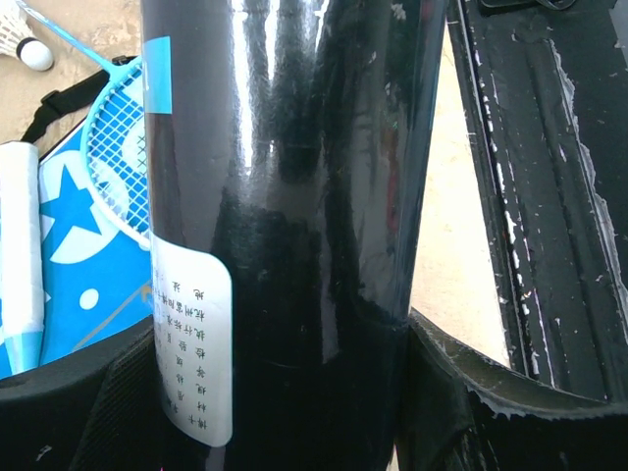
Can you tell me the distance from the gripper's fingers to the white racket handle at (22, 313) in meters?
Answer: Approximately 0.259 m
